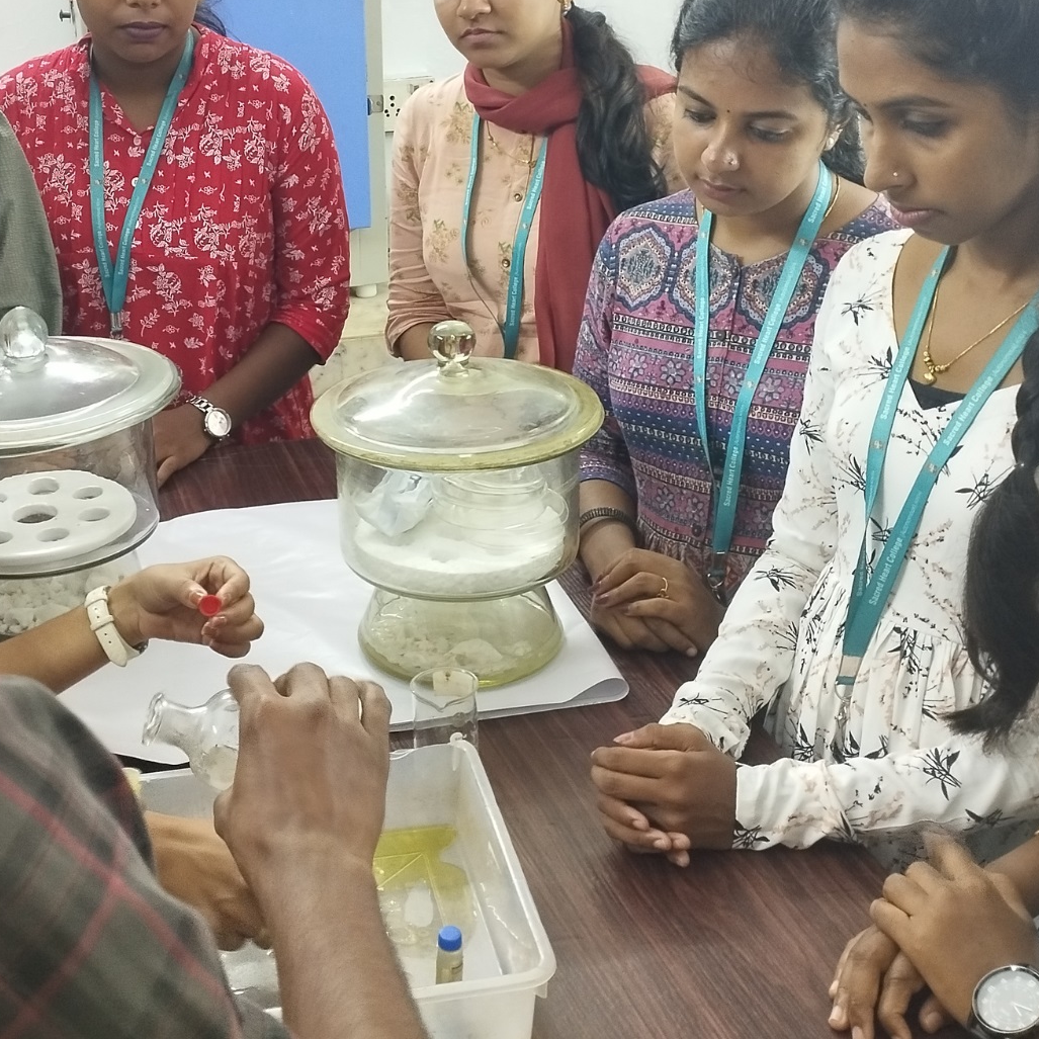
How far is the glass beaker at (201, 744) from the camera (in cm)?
115.3
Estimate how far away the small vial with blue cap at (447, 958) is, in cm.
103.0
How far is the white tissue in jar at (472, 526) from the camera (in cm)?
146.9
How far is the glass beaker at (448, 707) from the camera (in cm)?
127.5
